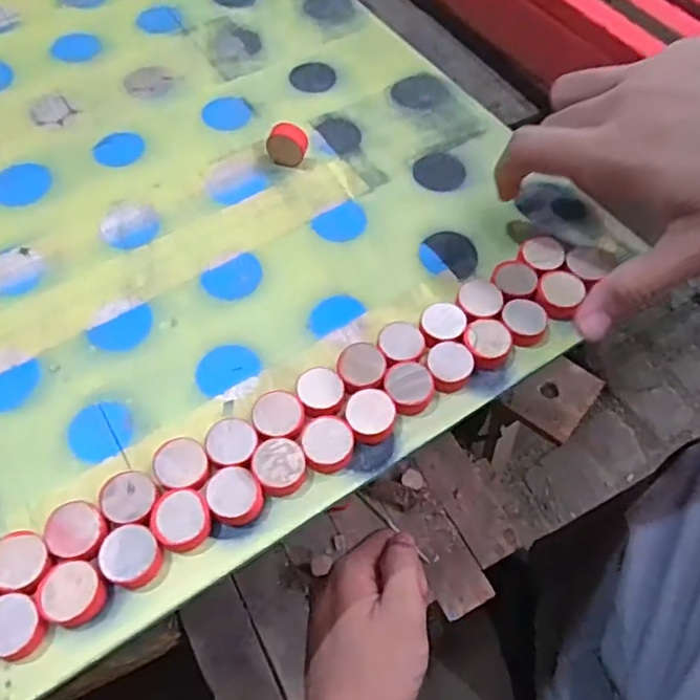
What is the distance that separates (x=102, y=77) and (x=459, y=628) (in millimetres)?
752

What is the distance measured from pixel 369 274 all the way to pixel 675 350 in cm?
92.4

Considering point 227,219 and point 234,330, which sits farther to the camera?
point 227,219

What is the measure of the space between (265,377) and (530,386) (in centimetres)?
44.1

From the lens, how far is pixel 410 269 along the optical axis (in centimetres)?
32.2

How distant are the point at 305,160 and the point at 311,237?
61 millimetres

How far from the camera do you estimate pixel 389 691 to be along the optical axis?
29.8 centimetres

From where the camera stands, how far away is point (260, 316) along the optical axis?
30.4 cm

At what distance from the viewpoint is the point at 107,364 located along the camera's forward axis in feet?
0.953

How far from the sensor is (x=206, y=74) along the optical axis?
40.1cm

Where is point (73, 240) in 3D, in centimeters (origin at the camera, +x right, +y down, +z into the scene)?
(-14.8, -5.9, 32.9)

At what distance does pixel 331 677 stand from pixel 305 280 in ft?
0.650

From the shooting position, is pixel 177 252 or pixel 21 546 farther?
pixel 177 252

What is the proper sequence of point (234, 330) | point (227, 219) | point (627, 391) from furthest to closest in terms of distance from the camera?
point (627, 391) > point (227, 219) > point (234, 330)

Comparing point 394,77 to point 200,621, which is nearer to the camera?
point 394,77

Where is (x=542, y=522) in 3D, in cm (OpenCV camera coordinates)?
(28.1, 25.2, 89.8)

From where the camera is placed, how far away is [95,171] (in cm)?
35.7

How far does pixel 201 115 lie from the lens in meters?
0.381

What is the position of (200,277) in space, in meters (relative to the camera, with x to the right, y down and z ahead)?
(-0.077, -0.038, 0.318)

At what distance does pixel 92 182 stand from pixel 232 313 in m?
0.127

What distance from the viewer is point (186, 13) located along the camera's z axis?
435 mm

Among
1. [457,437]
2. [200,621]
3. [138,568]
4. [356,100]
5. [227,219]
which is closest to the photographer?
[138,568]

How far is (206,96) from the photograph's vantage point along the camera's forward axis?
390 mm
